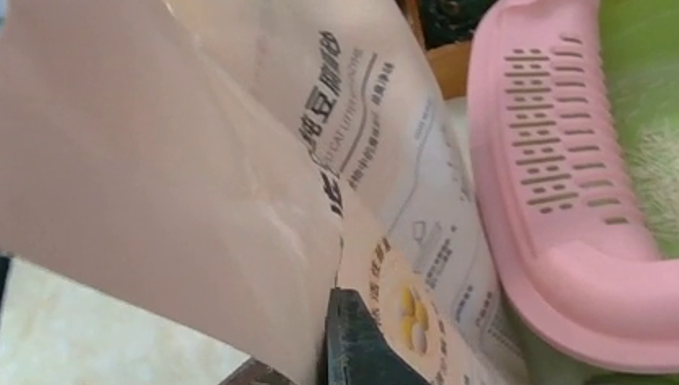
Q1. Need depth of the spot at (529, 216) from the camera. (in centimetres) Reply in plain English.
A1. The z-distance from the camera to the spot at (529, 216) is 34.3 centimetres.

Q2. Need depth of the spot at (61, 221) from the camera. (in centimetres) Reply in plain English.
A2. The z-distance from the camera to the spot at (61, 221) is 8.3 centimetres.

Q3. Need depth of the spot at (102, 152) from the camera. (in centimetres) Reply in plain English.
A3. The z-distance from the camera to the spot at (102, 152) is 9.1 centimetres.

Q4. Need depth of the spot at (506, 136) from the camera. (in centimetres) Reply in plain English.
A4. The z-distance from the camera to the spot at (506, 136) is 37.8 centimetres.

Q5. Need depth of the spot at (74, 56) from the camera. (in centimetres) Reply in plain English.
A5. The z-distance from the camera to the spot at (74, 56) is 9.2 centimetres.

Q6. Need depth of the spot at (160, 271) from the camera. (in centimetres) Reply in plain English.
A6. The z-distance from the camera to the spot at (160, 271) is 9.2 centimetres.

